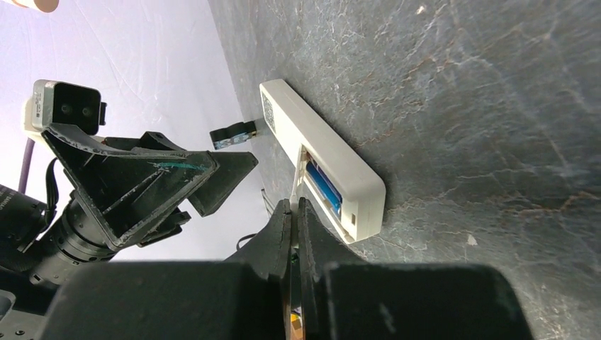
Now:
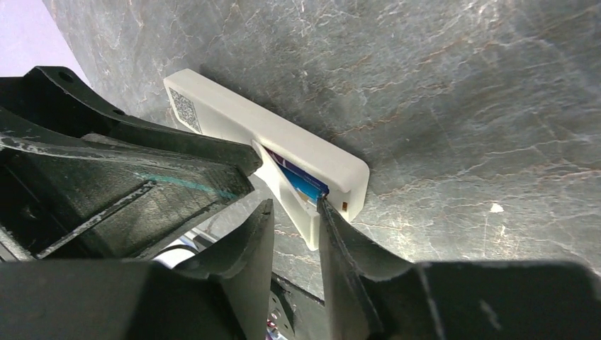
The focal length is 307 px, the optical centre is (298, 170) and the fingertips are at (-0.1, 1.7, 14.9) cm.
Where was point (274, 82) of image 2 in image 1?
[321, 93]
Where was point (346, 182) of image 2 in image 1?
[353, 193]
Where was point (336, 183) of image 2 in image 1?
[345, 192]
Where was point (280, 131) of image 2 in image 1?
[322, 138]
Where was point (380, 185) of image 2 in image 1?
[389, 200]
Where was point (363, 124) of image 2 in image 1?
[373, 136]
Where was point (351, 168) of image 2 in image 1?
[364, 180]
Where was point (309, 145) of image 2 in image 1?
[339, 153]
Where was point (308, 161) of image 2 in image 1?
[332, 168]
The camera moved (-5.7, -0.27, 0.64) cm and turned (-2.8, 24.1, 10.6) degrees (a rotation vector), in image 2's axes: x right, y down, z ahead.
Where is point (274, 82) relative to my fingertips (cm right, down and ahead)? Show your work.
In image 1: (321, 93)
Lens distortion: small
Corrected for the turn = (321, 93) rotated by (2.8, -24.1, -10.6) degrees = (169, 80)
Disparity in x = 169 - 274 = -105 px
Pixels from centre = 169 - 298 = -129 px
Depth = (focal length * move right - pixels from centre * move ahead) / disparity = (307 * (-5.7) - (-129) * 0.64) / (-105) = (-1749.9 - (-82.56)) / (-105) = -1667.34 / (-105) = 15.9 cm
Right of the camera = (x - centre x) * depth / focal length = (274 - 298) * 15.9 / 307 = -1.2 cm
Down from the camera = (y - centre y) * depth / focal length = (82 - 170) * 15.9 / 307 = -4.6 cm
Offset = (right, down, depth) - fingertips = (-1.2, -4.6, 15.9) - (-0.1, 1.7, 14.9) = (-1.1, -6.3, 1.0) cm
Is that point where the fingertips would close? no
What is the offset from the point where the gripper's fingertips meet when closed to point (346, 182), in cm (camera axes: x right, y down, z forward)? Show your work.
In image 1: (353, 193)
Lens distortion: small
Corrected for the turn = (353, 193) rotated by (2.8, -24.1, -10.6) degrees = (225, 180)
Disparity in x = 225 - 346 = -121 px
Pixels from centre = 225 - 298 = -73 px
Depth = (focal length * move right - pixels from centre * move ahead) / disparity = (307 * (-5.7) - (-73) * 0.64) / (-121) = (-1749.9 - (-46.72)) / (-121) = -1703.18 / (-121) = 14.1 cm
Right of the camera = (x - centre x) * depth / focal length = (346 - 298) * 14.1 / 307 = 2.2 cm
Down from the camera = (y - centre y) * depth / focal length = (182 - 170) * 14.1 / 307 = 0.6 cm
Offset = (right, down, depth) - fingertips = (2.2, 0.6, 14.1) - (-0.1, 1.7, 14.9) = (2.3, -1.1, -0.8) cm
Is that point where the fingertips would close? maybe
